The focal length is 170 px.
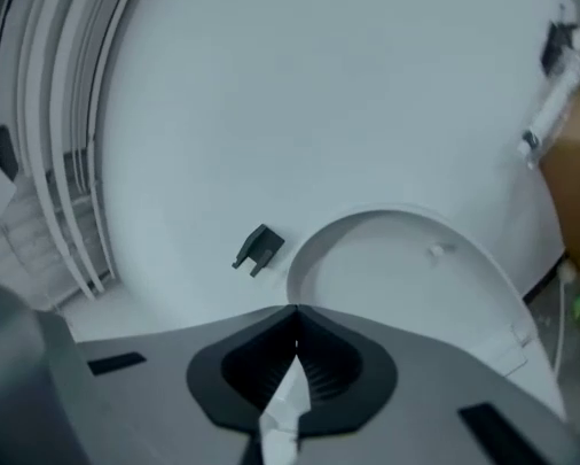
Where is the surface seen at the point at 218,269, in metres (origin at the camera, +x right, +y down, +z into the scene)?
(-0.327, 0.169, 0.758)

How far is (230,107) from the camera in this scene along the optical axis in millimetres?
422

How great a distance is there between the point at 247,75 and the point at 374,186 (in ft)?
1.520

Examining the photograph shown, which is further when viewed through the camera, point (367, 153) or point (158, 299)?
point (158, 299)

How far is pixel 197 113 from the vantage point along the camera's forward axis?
461 millimetres

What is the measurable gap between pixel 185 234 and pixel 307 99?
739 millimetres

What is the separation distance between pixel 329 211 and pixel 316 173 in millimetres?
110

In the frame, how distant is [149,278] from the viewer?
1.194 meters

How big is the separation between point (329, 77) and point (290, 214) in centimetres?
38.1

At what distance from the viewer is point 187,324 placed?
4.259 ft

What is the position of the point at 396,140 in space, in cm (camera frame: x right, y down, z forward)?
(24.9, -21.4, 33.4)

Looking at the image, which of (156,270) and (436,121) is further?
(156,270)

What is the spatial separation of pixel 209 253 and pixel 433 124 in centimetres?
89.1

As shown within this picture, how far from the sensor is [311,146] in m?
0.408

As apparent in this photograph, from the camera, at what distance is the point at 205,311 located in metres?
1.017

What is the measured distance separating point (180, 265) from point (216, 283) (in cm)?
25.9

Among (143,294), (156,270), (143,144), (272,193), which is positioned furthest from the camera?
(143,294)

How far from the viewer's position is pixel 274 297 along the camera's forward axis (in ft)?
2.333

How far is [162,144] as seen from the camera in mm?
567

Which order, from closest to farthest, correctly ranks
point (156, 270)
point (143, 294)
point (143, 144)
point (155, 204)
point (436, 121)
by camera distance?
1. point (436, 121)
2. point (143, 144)
3. point (155, 204)
4. point (156, 270)
5. point (143, 294)

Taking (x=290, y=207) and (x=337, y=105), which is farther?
(x=290, y=207)

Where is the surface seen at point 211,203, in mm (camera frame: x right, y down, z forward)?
(-290, -103, 604)

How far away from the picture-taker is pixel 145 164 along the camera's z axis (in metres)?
0.656
